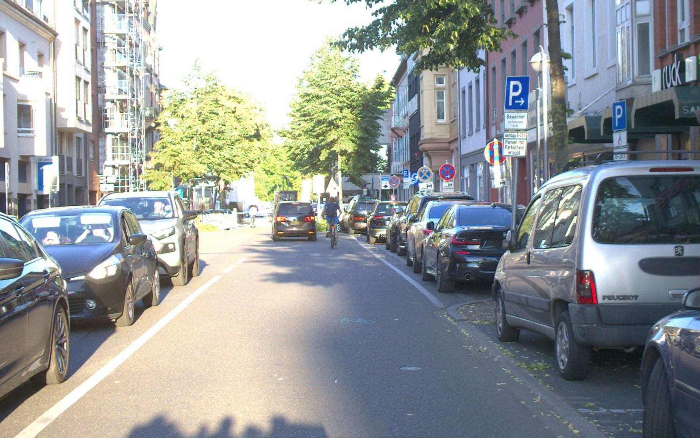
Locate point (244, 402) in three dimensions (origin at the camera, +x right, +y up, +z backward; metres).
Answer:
(-0.80, -1.37, -9.46)

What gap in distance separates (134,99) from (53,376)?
68.7 meters

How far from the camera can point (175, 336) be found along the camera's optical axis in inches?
548

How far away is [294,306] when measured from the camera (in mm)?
17711

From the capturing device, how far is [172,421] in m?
8.56

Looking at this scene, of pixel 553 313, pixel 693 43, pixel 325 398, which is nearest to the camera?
pixel 325 398

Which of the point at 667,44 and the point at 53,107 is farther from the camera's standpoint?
the point at 53,107

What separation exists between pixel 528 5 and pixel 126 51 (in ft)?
142

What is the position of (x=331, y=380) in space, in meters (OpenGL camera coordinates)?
(-0.16, -1.37, -10.78)

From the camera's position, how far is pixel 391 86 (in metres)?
72.4

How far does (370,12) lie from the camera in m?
17.0

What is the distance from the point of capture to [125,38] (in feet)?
258

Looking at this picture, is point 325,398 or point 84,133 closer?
point 325,398

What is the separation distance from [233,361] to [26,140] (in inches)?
1835

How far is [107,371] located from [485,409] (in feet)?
12.2

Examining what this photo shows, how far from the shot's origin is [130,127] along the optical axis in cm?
7960

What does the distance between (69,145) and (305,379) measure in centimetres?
5639

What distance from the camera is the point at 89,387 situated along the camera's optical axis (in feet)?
33.6

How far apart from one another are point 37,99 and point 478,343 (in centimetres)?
4711

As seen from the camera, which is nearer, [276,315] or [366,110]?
[276,315]

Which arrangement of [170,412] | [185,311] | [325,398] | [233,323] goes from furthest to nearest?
[185,311] → [233,323] → [325,398] → [170,412]

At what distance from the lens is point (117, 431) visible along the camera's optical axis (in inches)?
329

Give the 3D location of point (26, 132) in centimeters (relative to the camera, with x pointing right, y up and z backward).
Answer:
(-1447, 385, -5602)
